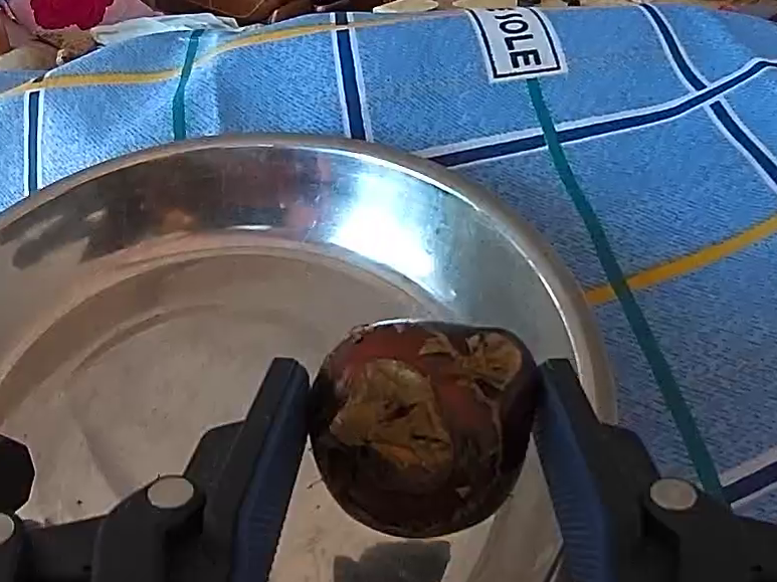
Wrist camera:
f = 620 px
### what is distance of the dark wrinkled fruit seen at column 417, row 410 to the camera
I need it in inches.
4.1in.

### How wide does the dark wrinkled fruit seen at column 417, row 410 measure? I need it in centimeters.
4.0cm.

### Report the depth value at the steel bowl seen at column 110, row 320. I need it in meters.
0.211m.

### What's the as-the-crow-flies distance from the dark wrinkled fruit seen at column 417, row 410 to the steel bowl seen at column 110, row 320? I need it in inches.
6.2in.

